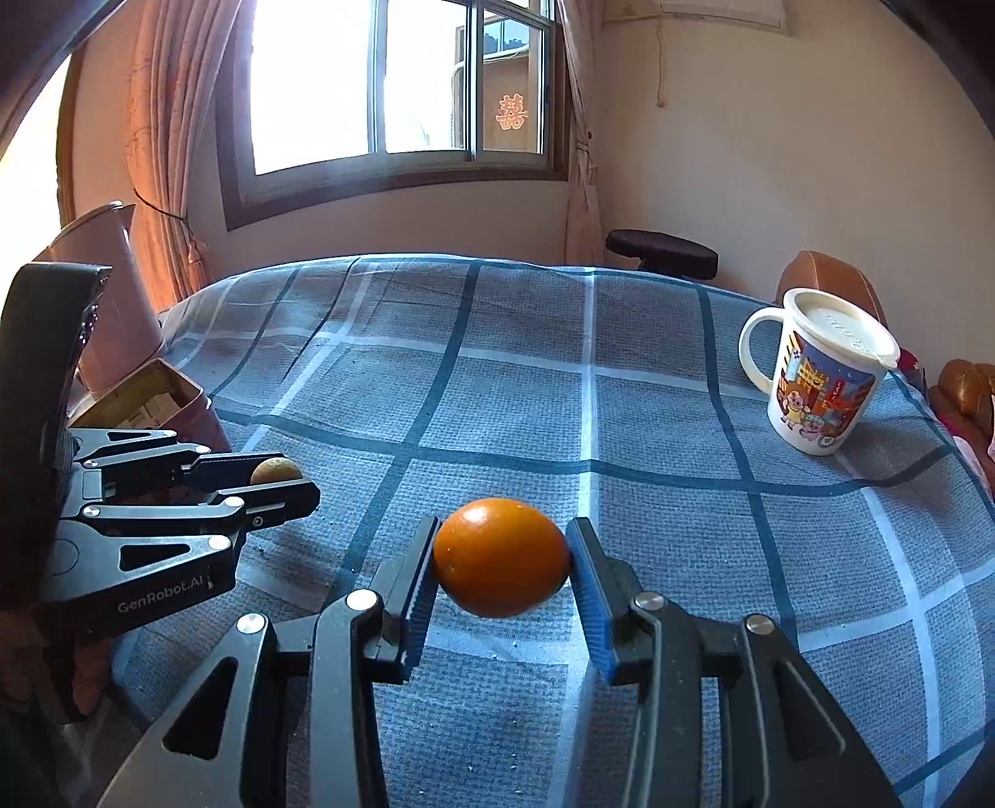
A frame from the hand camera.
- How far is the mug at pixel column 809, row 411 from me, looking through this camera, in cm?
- 20 cm
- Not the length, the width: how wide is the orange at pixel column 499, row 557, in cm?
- 3 cm
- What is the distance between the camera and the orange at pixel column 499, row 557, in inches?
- 4 in
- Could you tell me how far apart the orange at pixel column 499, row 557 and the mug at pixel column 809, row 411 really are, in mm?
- 237 mm
